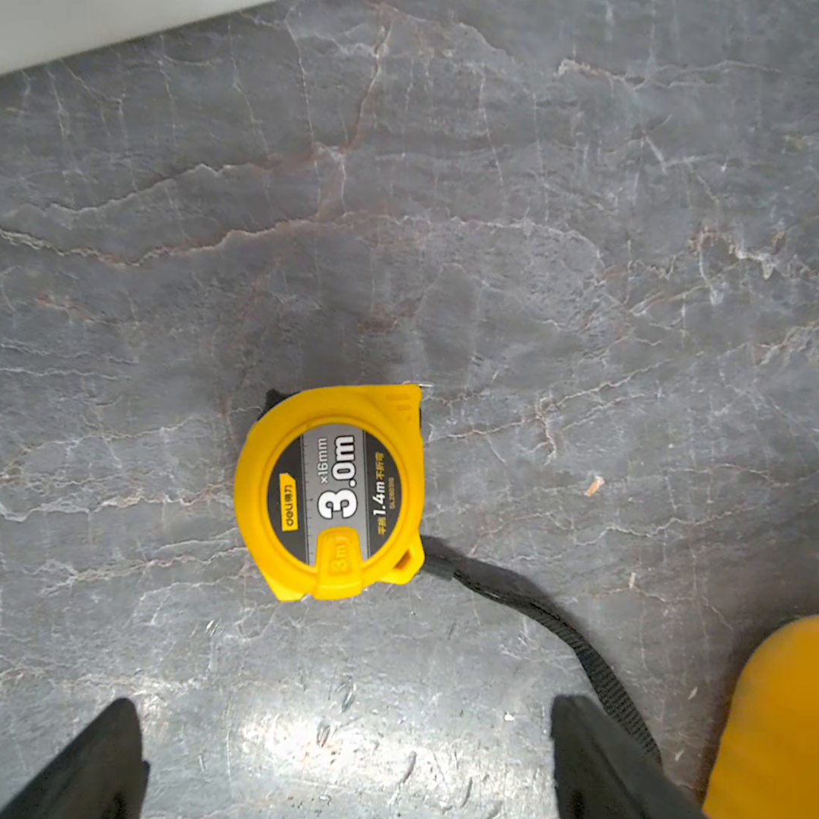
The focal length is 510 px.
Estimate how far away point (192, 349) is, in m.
0.17
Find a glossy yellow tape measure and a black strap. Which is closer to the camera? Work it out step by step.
Glossy yellow tape measure: at (331, 464), depth ≈ 14.8 cm
Black strap: at (448, 565), depth ≈ 18.8 cm
Compare the depths: 14.8 < 18.8
Closer to the camera: glossy yellow tape measure
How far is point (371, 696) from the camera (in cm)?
18.7
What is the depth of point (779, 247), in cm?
20.0
